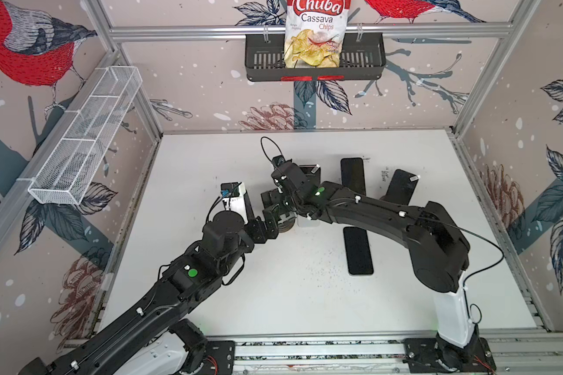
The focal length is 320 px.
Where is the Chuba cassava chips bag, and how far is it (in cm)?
(315, 6), 84.2 cm
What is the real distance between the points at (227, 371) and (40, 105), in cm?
74.6
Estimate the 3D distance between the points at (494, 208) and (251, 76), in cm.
90.8
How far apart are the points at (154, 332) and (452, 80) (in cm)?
112.4
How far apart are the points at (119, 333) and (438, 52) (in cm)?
110.5
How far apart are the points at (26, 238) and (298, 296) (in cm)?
63.9
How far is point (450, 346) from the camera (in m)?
0.647
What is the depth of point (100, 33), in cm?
92.7
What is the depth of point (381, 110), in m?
1.220
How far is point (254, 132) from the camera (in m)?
1.267
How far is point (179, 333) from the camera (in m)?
0.649
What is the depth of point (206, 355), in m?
0.745
